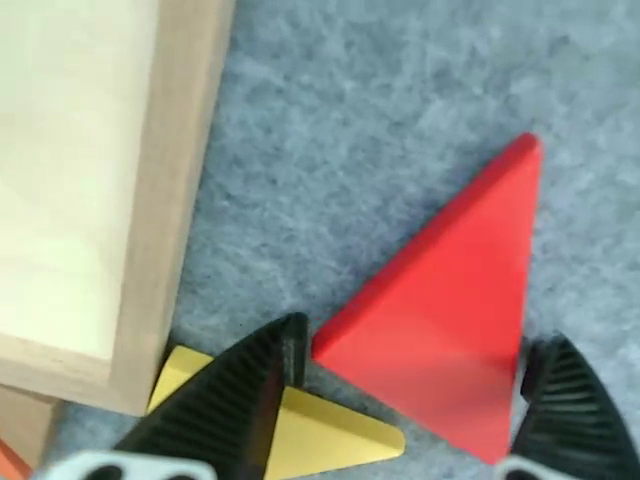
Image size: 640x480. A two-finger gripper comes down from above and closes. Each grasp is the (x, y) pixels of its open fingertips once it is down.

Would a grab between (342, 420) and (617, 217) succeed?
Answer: No

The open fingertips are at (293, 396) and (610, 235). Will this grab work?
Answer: No

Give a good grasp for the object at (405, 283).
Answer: [[334, 219], [545, 400]]

